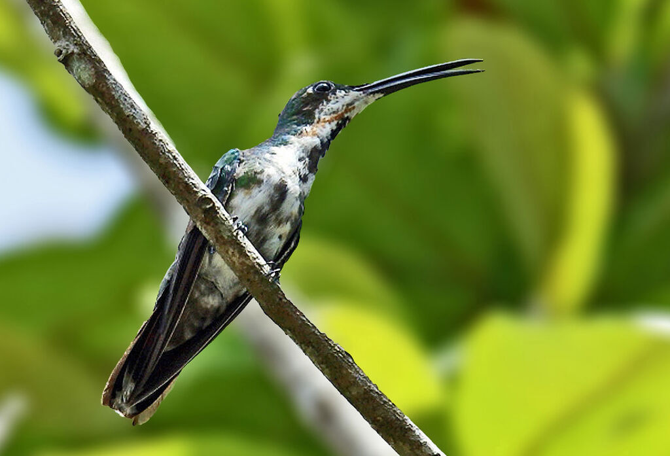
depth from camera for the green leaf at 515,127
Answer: 41.6cm.
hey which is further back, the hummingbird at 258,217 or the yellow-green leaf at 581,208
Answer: The yellow-green leaf.
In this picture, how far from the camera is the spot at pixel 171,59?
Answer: 46.6cm.
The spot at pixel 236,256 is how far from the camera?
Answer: 20.9cm.
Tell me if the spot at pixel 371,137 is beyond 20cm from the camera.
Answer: Yes.
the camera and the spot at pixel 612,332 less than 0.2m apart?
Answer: No.
